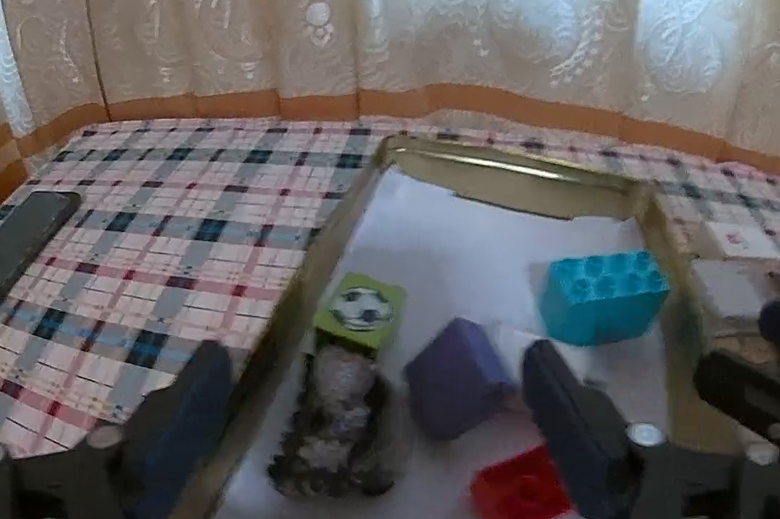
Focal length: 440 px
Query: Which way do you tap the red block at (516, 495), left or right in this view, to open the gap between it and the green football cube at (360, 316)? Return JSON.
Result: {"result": "right"}
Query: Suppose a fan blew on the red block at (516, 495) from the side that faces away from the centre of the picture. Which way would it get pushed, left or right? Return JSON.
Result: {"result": "left"}
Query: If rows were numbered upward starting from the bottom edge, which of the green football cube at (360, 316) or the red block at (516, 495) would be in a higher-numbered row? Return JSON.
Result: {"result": "the green football cube"}
